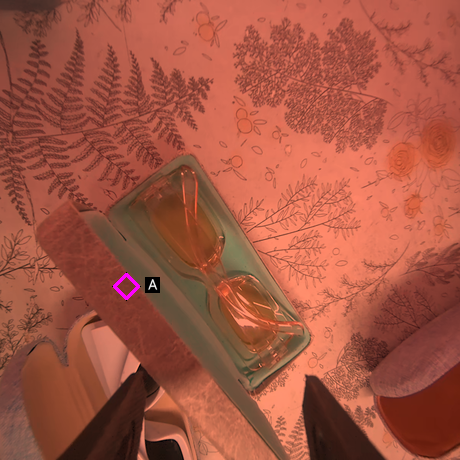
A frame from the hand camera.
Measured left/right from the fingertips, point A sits 1.5 inches to the left.
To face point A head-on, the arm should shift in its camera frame up.
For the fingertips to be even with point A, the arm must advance 0.7 inches.
